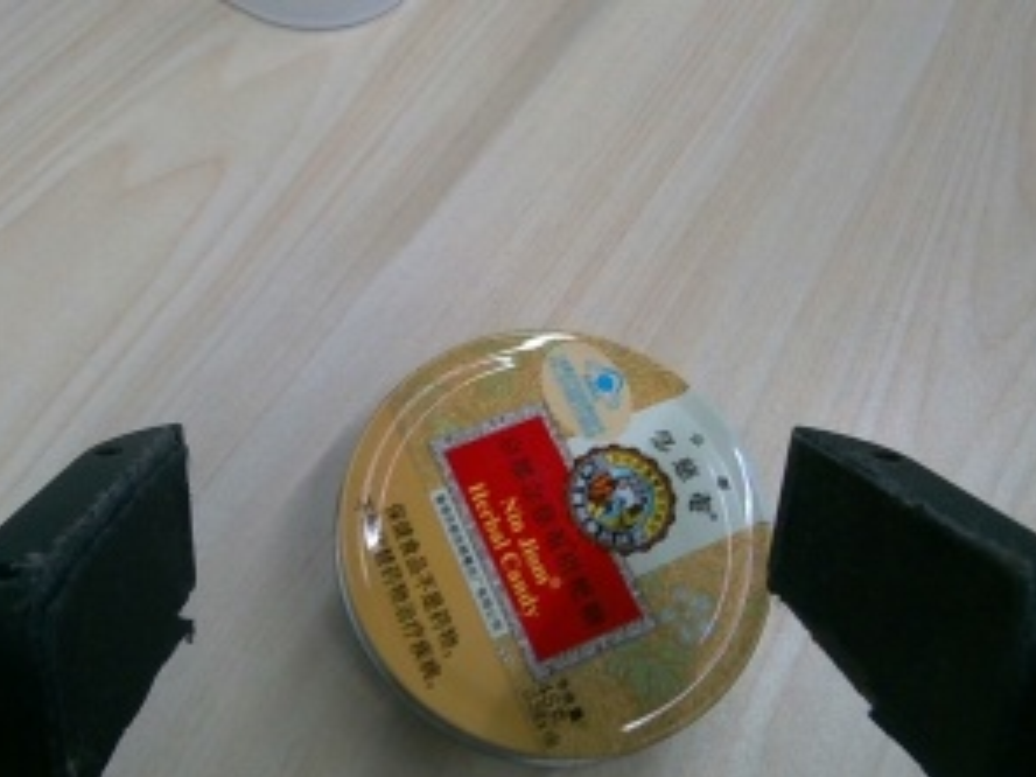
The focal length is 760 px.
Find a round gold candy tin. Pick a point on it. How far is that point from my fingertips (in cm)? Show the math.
Where the fingertips would meet: at (481, 470), depth ≈ 11.4 cm
Round gold candy tin: at (554, 540), depth ≈ 12.1 cm
Forward = object depth - fingertip depth = 12.1 - 11.4 = 0.7 cm
Right of the fingertips ≈ 1.2 cm
Down from the fingertips ≈ 1.2 cm
Total distance = √(forward² + right² + down²) = √(0.7² + 1.2² + 1.2²) = 1.8 cm
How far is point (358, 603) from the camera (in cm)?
11.6
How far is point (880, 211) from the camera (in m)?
0.178
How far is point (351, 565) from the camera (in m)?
0.118
